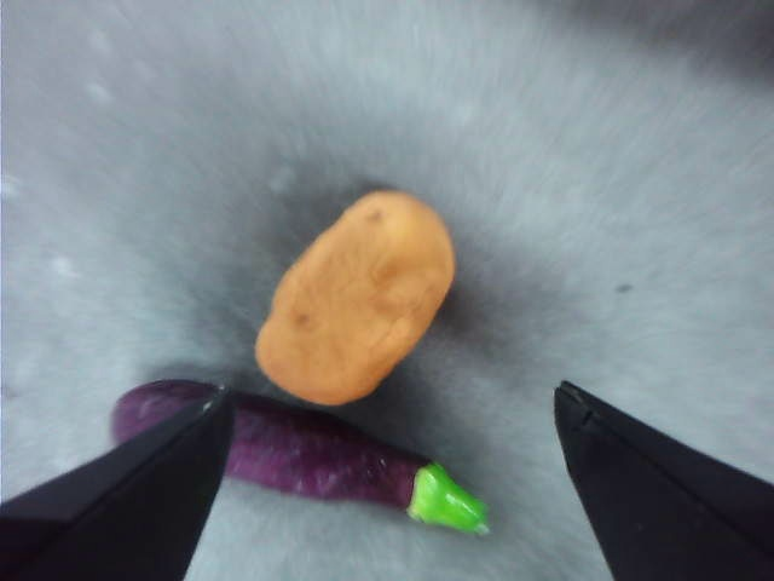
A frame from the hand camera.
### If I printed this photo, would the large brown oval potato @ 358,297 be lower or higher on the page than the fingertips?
The large brown oval potato @ 358,297 is higher in the photo.

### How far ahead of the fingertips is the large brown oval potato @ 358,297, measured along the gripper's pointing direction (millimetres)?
The forward distance from the fingertips along the gripper's pointing direction to the large brown oval potato @ 358,297 is 85 mm.

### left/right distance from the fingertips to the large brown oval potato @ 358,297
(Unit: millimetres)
For the fingers to line up with the large brown oval potato @ 358,297, the hand should shift 15 mm left.

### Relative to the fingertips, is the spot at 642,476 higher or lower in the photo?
In the photo, the spot at 642,476 appears lower than the fingertips.

